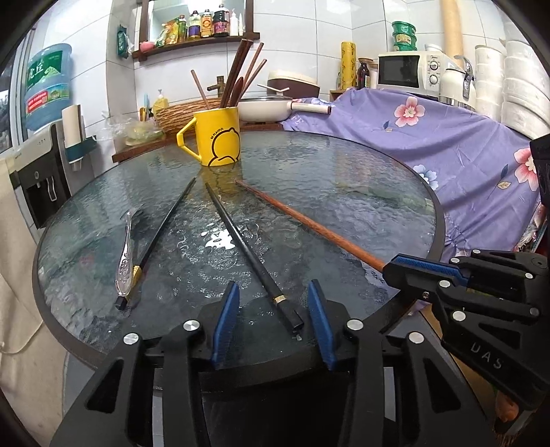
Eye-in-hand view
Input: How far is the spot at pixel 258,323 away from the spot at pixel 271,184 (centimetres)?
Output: Just about 20.5 centimetres.
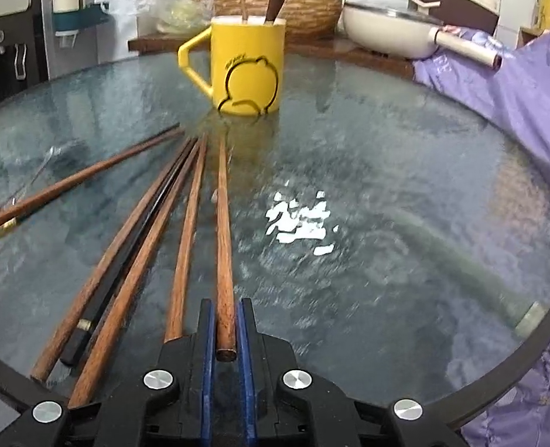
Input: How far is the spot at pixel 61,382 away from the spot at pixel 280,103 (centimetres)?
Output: Just about 39.3 centimetres.
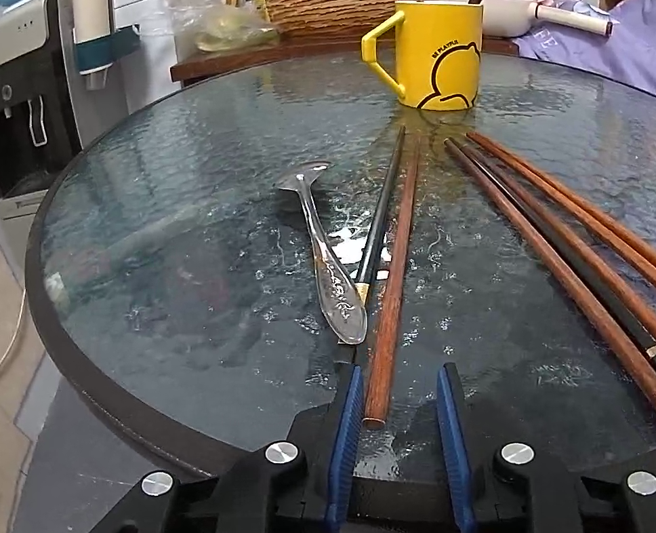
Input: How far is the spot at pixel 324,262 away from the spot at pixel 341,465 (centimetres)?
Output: Just about 11.1 centimetres.
